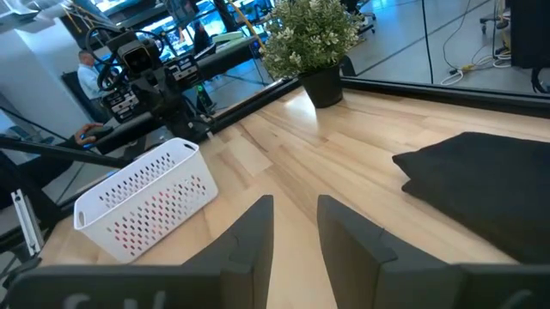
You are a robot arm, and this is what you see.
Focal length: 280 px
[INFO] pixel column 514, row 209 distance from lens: 22 cm
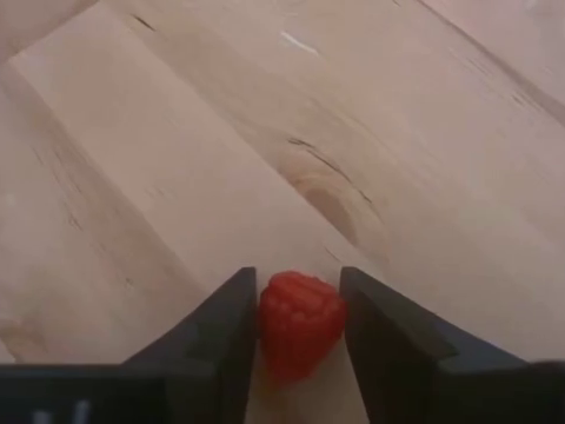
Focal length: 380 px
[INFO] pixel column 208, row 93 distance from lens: 13 cm
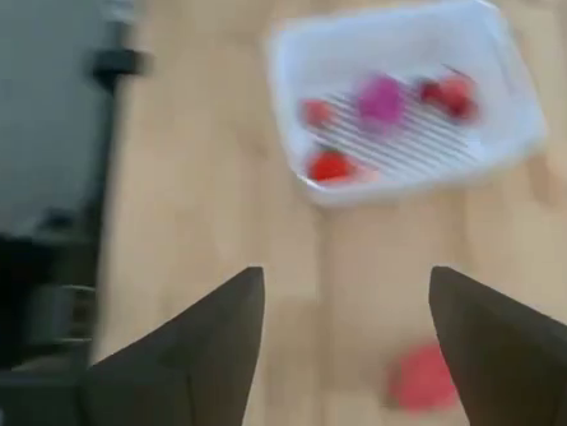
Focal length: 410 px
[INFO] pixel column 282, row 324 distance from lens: 36 cm
